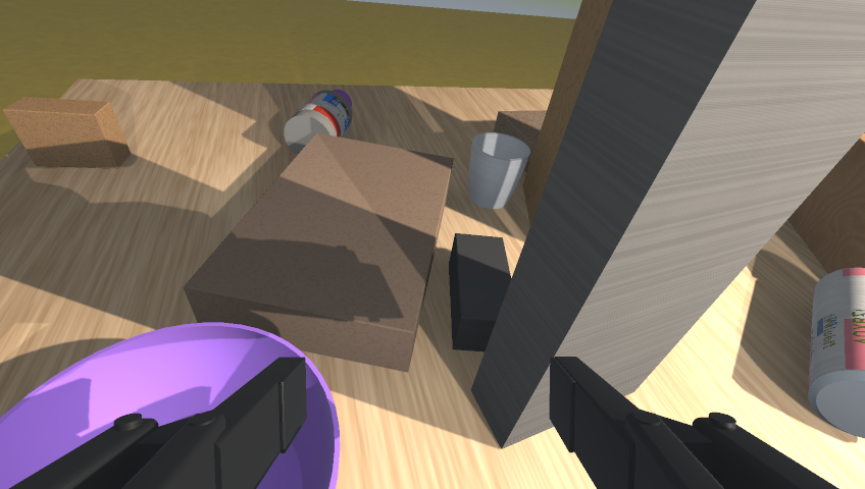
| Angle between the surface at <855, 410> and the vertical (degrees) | 0 |
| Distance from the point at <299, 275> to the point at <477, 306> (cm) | 11.2 |
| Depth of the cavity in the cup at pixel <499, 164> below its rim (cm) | 5.6 |
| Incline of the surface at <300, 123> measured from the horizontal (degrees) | 90 |
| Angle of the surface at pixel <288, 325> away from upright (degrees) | 0 |
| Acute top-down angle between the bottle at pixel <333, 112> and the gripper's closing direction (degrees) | 82 |
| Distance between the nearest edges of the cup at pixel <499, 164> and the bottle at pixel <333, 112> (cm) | 14.0 |
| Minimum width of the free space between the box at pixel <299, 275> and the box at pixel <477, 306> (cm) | 1.3 |
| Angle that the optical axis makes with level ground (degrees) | 41 |
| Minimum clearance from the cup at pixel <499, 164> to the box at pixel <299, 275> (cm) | 1.6 |
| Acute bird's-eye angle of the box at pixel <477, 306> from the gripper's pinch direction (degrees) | 90 |
